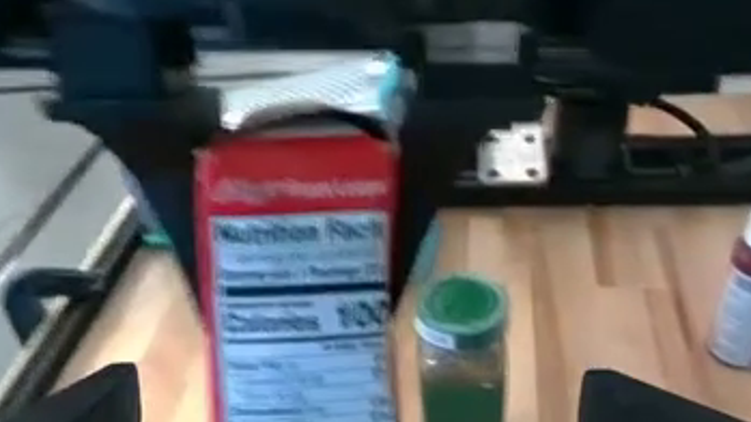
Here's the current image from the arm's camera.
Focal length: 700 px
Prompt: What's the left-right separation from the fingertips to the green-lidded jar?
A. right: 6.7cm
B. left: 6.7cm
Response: A. right: 6.7cm

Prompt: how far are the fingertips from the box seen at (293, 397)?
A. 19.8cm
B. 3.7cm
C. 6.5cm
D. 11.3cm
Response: B. 3.7cm

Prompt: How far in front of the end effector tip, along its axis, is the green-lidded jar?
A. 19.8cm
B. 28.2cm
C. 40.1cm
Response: A. 19.8cm

